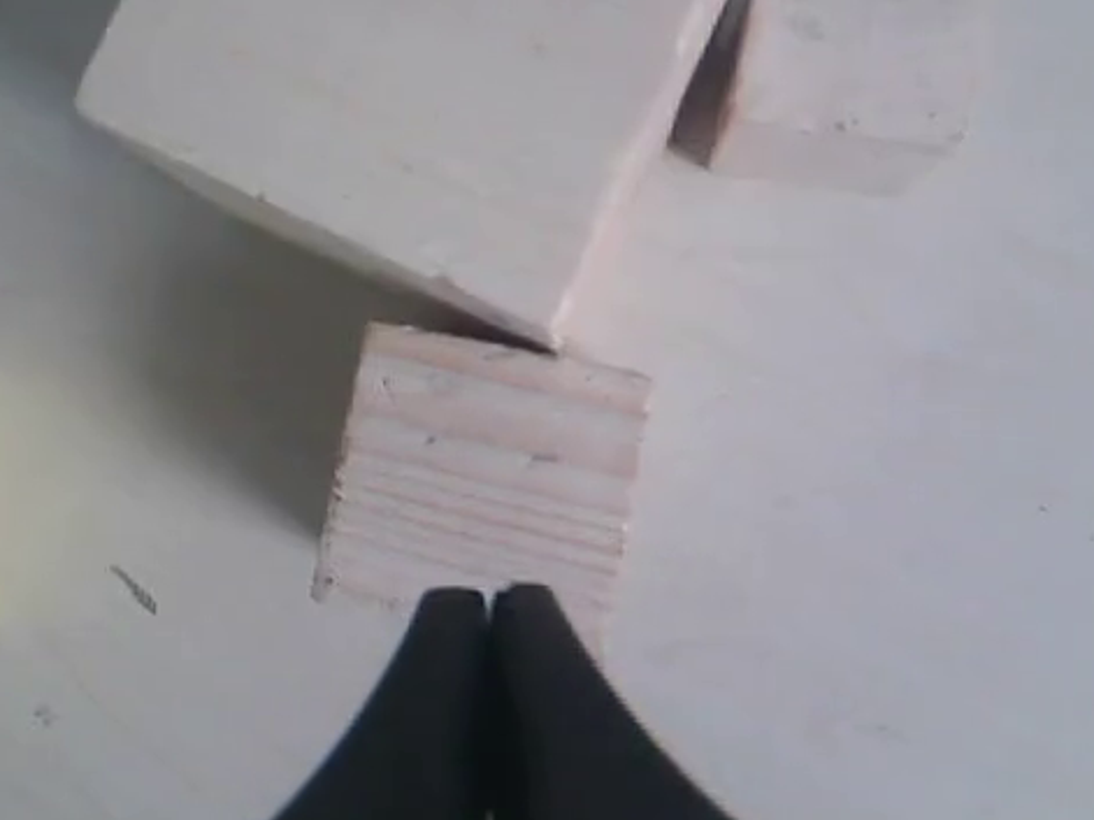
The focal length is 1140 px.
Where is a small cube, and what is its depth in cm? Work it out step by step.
Pixel: (491, 456)
Endpoints: (342, 458), (627, 512)
Size in pixels = sqrt((627 - 342)**2 + (512 - 458)**2) = 290 px
Real size ~ 4.9 cm
Depth = focal length * real size / size in pixels = 1140 * 4.9 / 290 = 19.3 cm
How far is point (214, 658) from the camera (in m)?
0.247
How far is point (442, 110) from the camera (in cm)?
16.8
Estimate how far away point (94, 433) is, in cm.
25.5
